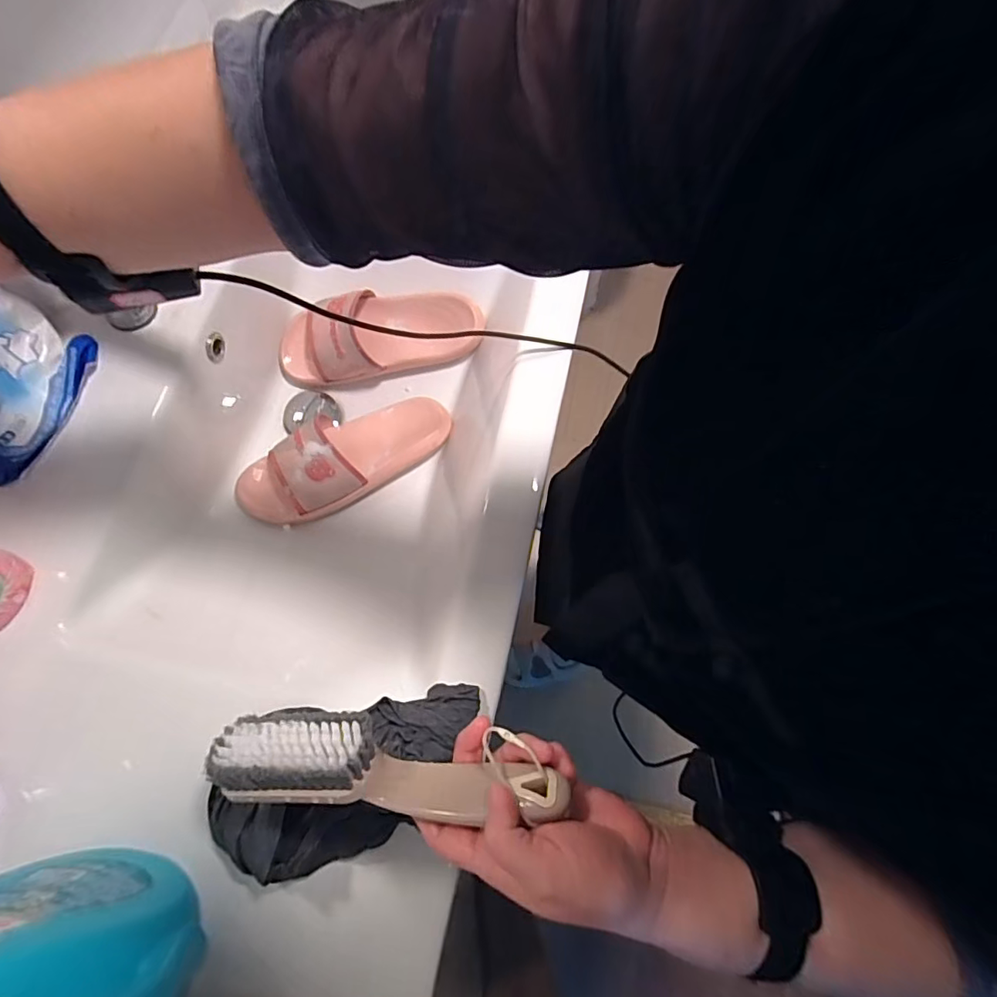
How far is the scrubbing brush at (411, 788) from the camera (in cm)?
30.1
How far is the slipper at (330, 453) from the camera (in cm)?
60.3
